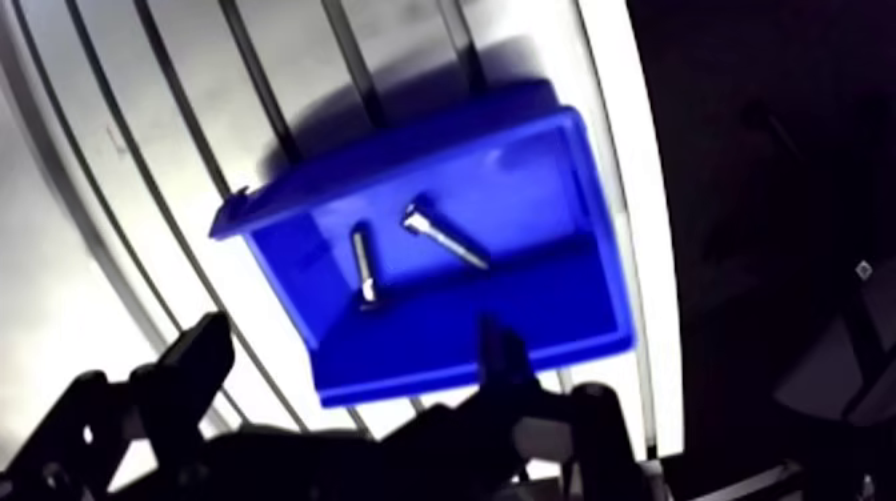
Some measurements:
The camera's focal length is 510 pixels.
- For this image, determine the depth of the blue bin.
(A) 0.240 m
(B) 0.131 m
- (A)
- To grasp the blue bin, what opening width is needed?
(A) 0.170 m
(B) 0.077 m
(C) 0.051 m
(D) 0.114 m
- (D)
